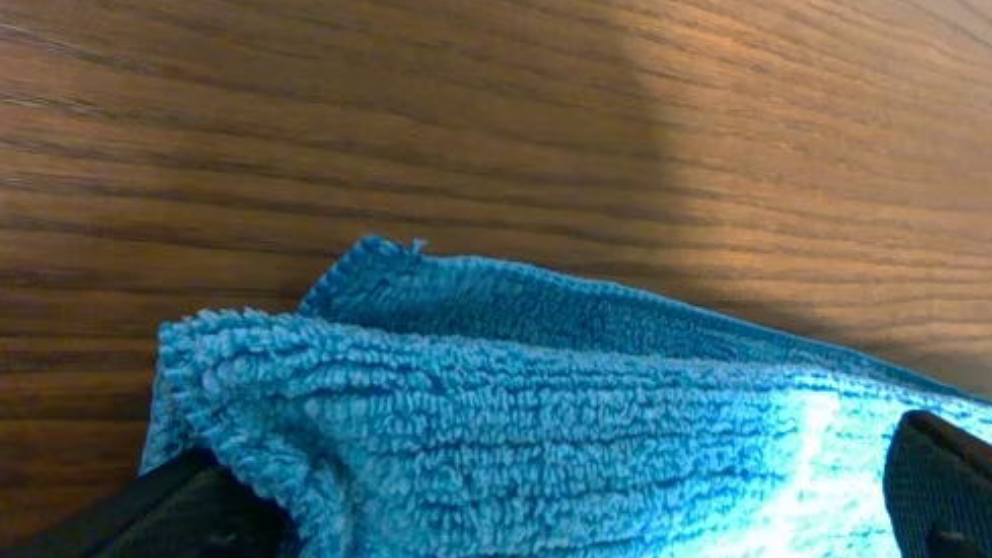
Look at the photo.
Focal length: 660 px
the fuzzy blue cloth at column 498, row 416 distance from lens (inches) ... 4
the fuzzy blue cloth at column 498, row 416 L/R ... left
